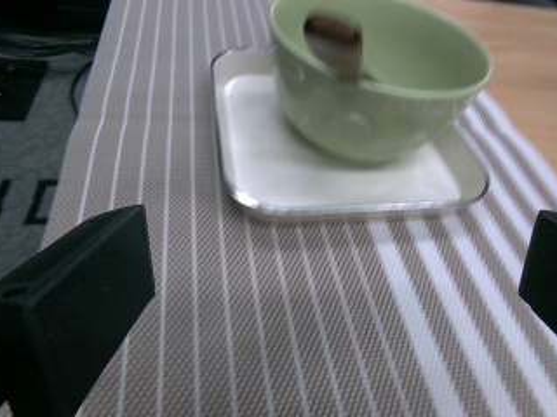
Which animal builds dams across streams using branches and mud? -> The beaver
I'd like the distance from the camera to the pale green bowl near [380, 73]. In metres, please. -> 0.261 meters.
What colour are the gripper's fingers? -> The gripper's fingers are black.
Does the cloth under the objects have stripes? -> Yes, the cloth has stripes.
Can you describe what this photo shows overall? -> A pale green bowl with a brown object in it sits on a white rectangular tray with a metallic-looking rim. The tray rests on a striped grey-brown and white cloth. Two black gripper fingers show at the left and right edges of the view.
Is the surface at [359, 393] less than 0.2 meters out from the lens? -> Yes.
